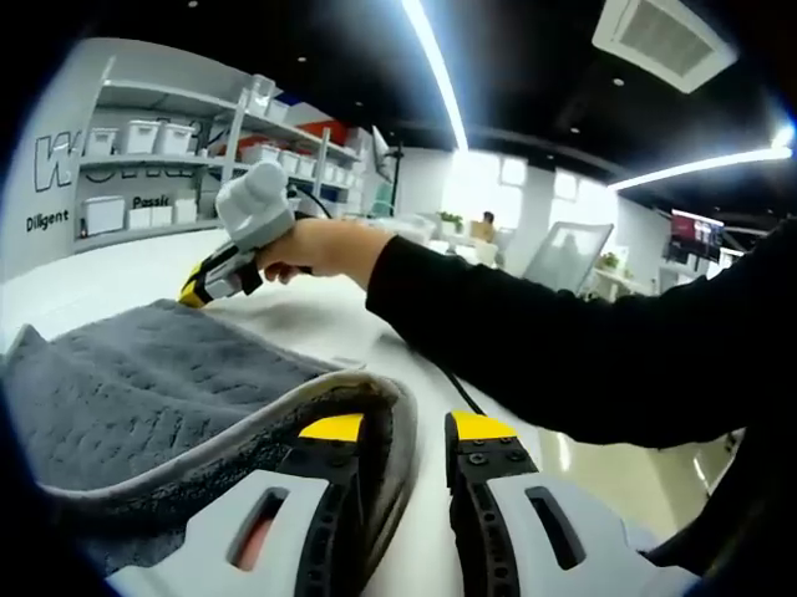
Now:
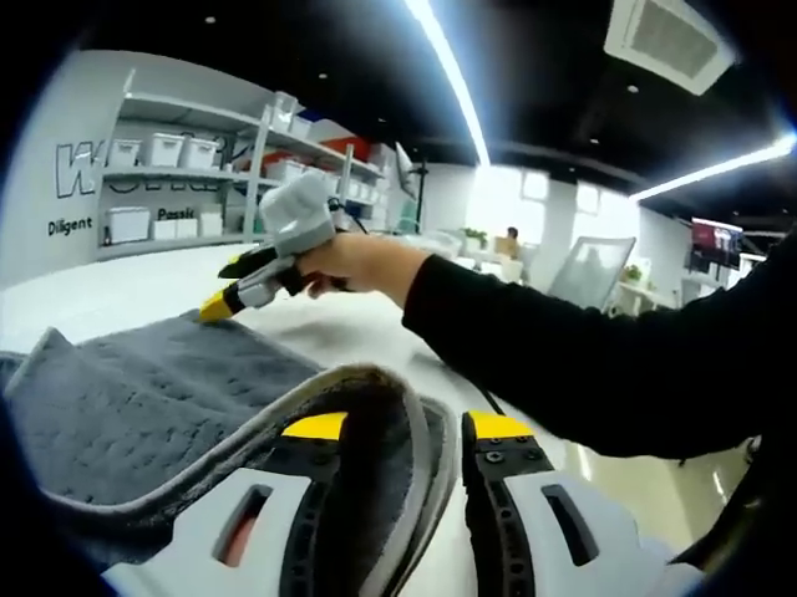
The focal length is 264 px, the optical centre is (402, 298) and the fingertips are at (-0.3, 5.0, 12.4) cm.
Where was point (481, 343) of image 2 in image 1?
[457, 331]
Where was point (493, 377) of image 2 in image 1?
[465, 364]
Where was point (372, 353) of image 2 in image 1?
[340, 336]
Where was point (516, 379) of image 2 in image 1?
[491, 367]
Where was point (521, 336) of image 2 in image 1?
[492, 324]
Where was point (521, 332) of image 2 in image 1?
[492, 322]
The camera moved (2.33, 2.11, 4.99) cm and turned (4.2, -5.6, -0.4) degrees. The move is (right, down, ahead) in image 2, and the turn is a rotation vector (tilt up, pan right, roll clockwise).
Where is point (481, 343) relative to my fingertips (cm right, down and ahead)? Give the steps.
Match in image 1: (457, 331)
Lens distortion: too large to triangulate
Depth ≈ 21.5 cm
Right of the camera ≈ 6.7 cm
Down from the camera ≈ 3.9 cm
From the fingertips = (right, down, depth) - fingertips = (6.7, 3.9, 21.5) - (-0.3, 5.0, 12.4) = (7.0, -1.1, 9.1) cm
Is that point where the fingertips would close? no
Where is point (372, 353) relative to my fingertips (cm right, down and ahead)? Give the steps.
Match in image 1: (340, 336)
Lens distortion: small
Without the rotation = (340, 336) rotated by (-4.2, 5.6, 0.4) degrees = (366, 355)
Disparity in x = 366 - 372 = -6 px, too small to triangulate
Depth ≈ 28.2 cm
Right of the camera ≈ -3.2 cm
Down from the camera ≈ 6.1 cm
From the fingertips = (right, down, depth) - fingertips = (-3.2, 6.1, 28.2) - (-0.3, 5.0, 12.4) = (-2.9, 1.1, 15.8) cm
Is that point where the fingertips would close? no
